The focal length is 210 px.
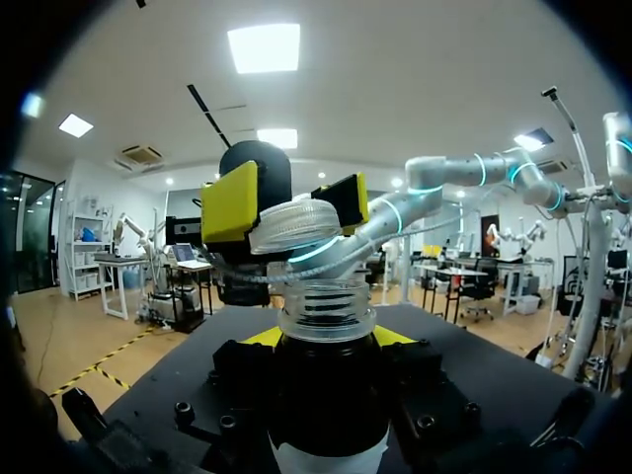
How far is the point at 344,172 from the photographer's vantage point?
3.540 m

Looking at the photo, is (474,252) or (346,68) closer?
(346,68)

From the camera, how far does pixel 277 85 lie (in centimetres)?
147.6

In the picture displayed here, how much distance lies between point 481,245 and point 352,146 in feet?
12.652

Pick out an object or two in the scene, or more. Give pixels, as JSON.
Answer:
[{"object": "clear ribbed bottle cap", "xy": [292, 222]}]

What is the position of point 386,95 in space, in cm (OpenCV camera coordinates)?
(62.9, -143.3, 159.8)

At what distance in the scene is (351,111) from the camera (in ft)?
6.293

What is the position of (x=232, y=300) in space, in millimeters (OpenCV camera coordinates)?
(-779, 507, 1663)

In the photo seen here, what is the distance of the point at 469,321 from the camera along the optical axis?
2.361 meters

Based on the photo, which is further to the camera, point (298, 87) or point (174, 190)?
point (174, 190)

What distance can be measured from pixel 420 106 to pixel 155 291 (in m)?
3.590

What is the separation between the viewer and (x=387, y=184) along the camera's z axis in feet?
13.335

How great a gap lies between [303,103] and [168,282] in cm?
246.8

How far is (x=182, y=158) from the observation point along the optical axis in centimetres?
262.3

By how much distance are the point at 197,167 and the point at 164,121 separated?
1.308 meters

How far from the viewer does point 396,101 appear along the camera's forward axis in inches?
65.66

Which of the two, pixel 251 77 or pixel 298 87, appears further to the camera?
pixel 298 87

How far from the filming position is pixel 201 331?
16.57 inches
